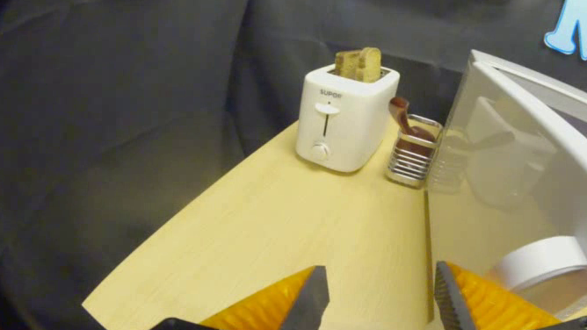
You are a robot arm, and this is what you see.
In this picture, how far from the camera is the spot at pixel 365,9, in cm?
65 cm
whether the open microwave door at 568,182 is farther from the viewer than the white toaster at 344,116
no
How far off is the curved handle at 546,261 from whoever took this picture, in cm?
8 cm
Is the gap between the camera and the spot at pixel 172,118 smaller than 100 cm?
yes
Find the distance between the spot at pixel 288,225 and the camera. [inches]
15 in
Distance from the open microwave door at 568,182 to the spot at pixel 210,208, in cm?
40 cm
